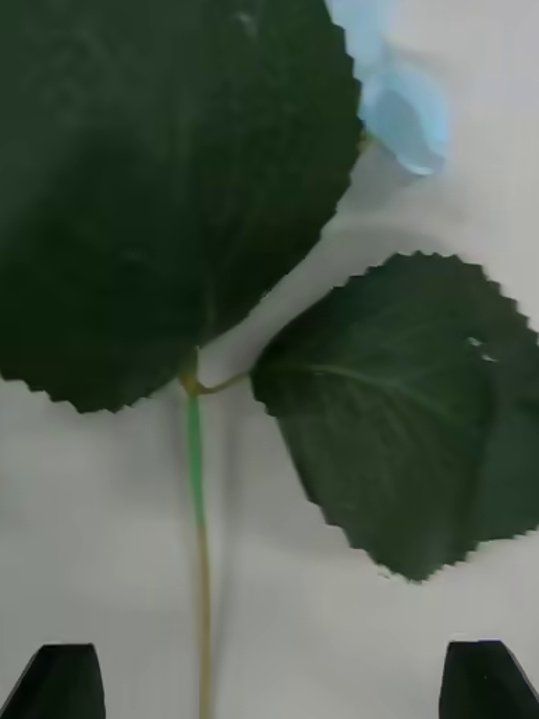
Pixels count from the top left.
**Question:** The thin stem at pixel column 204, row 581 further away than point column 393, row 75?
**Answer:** Yes

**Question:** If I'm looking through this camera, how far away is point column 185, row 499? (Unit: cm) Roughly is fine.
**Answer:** 18 cm

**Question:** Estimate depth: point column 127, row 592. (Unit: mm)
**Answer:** 193 mm

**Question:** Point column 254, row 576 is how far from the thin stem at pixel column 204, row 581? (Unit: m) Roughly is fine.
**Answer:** 0.02 m

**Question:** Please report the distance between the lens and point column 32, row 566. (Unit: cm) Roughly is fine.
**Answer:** 20 cm

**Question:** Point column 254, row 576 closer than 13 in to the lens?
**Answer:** Yes

